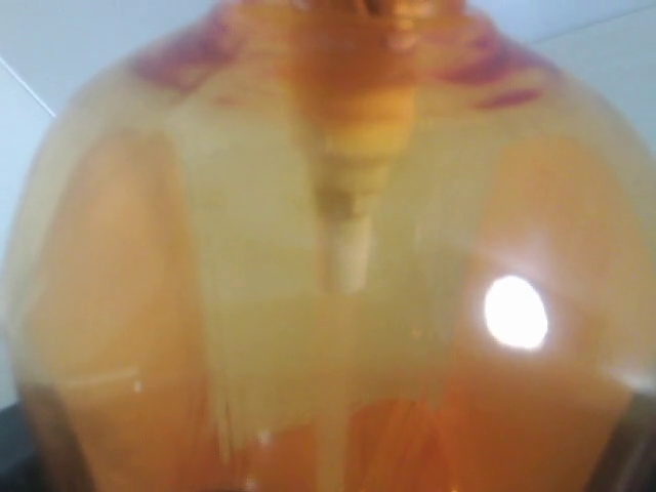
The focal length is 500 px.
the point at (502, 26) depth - 43 centimeters
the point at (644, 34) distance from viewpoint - 39 centimeters
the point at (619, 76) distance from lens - 37 centimeters
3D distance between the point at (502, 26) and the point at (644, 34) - 11 centimeters
